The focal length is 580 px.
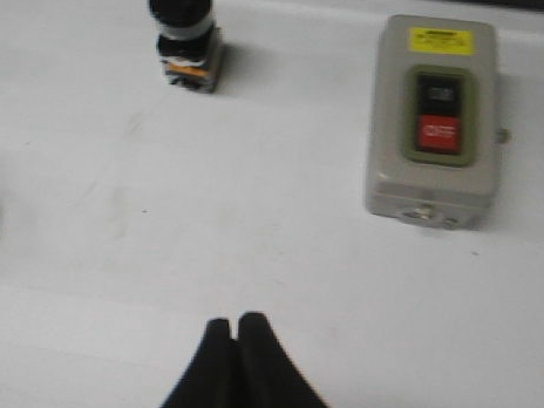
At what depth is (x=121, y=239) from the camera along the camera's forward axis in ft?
1.07

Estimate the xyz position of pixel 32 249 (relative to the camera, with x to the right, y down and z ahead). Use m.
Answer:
(-0.137, 0.026, 0.323)

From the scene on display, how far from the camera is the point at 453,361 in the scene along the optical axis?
12.08 inches

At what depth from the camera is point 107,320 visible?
31.0 cm

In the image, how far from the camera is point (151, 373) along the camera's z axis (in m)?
0.30

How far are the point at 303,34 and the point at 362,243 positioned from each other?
0.14 metres

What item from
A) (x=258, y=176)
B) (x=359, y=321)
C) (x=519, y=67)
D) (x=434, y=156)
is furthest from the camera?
(x=519, y=67)

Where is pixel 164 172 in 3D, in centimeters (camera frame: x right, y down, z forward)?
(-6.4, -1.9, 34.1)

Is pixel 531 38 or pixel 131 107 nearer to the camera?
pixel 131 107

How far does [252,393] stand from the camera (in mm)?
84

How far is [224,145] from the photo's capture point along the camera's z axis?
34.8 centimetres

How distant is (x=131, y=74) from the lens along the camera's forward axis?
365mm

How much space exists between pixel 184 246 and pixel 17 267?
0.10 metres

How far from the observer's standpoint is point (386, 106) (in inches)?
11.97

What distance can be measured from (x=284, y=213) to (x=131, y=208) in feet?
0.29

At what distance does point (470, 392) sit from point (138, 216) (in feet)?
0.66

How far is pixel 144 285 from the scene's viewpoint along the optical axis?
1.040ft

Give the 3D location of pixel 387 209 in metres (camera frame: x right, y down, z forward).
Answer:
(0.062, 0.003, 0.319)

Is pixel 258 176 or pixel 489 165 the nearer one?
pixel 489 165

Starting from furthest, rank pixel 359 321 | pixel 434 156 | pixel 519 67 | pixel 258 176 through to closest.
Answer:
pixel 519 67, pixel 258 176, pixel 359 321, pixel 434 156

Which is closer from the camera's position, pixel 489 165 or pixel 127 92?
pixel 489 165

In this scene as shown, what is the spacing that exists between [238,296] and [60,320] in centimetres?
9.8

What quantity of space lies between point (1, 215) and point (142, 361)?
0.397ft
